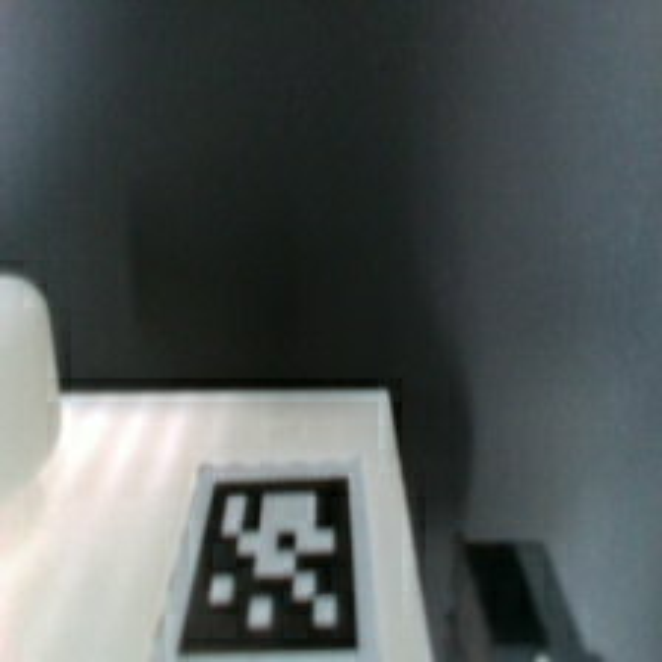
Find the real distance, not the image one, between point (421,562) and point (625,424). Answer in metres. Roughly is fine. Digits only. 0.04
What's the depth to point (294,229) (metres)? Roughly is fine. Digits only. 0.08
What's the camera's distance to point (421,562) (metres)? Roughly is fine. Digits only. 0.09
